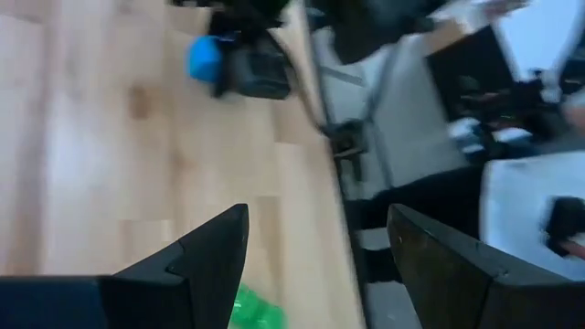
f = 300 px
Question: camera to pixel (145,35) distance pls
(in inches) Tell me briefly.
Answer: Pixel (145,35) is at a depth of 11.9in.

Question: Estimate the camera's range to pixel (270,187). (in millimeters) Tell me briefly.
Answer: In camera coordinates, pixel (270,187) has a depth of 347mm.

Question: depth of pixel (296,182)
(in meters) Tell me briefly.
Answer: In this image, the depth of pixel (296,182) is roughly 0.377m.

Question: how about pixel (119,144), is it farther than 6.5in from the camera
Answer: yes

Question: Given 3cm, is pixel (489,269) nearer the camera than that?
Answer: no

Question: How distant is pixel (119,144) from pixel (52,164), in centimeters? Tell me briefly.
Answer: The direct distance between pixel (52,164) and pixel (119,144) works out to 4.9cm.

